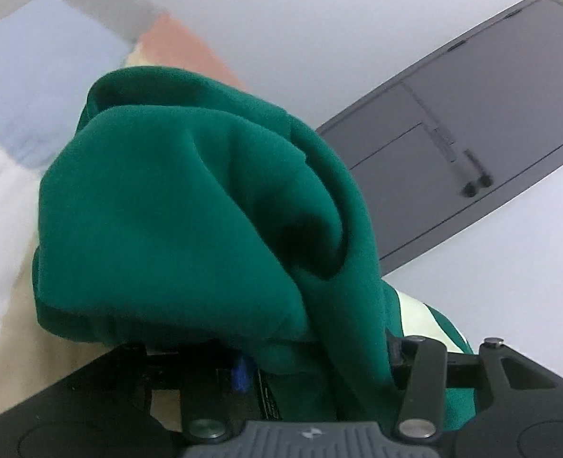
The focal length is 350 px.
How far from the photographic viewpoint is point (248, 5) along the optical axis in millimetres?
1209

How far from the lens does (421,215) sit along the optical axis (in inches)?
47.75

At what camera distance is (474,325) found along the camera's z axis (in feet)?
3.163

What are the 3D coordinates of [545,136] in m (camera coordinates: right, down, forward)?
(0.949, -0.360, 1.006)

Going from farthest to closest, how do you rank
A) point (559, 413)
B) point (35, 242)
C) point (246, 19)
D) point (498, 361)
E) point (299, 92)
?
point (299, 92), point (246, 19), point (35, 242), point (498, 361), point (559, 413)

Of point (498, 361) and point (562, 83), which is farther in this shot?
point (562, 83)

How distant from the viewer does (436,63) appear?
1.466 metres

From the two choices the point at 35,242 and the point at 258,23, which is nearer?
the point at 35,242

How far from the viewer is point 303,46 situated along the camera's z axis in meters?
1.374

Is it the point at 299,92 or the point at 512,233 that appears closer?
the point at 512,233

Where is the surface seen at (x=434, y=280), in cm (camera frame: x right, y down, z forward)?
(51.3, 17.0, 111.3)

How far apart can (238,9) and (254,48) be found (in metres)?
0.194

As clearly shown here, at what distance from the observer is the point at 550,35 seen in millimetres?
1107

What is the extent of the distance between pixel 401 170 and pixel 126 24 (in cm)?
118.7

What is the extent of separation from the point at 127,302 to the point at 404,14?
1.628 m

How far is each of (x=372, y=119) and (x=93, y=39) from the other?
1438mm

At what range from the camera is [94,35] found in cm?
32.7

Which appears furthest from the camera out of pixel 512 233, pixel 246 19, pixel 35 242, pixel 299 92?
pixel 299 92

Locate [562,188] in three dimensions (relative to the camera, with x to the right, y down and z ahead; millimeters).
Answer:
(940, -157, 924)

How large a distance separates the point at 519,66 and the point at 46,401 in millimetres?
1702

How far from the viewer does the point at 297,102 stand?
5.175 feet

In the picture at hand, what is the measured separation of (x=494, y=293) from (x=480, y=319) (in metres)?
0.097

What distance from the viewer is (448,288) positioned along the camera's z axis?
1069mm
